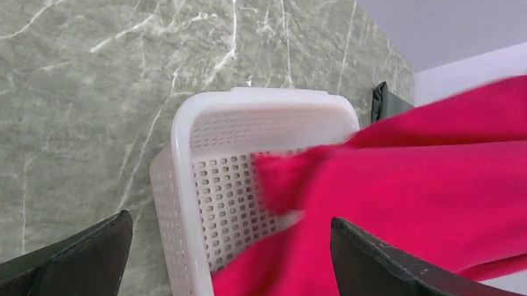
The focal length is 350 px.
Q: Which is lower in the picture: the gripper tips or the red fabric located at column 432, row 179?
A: the gripper tips
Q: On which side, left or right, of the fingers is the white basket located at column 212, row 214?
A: left
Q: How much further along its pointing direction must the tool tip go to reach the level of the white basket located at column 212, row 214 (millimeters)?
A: 130 millimeters
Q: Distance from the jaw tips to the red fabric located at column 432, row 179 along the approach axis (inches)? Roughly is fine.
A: 4 inches
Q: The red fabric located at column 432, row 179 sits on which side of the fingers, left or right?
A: right
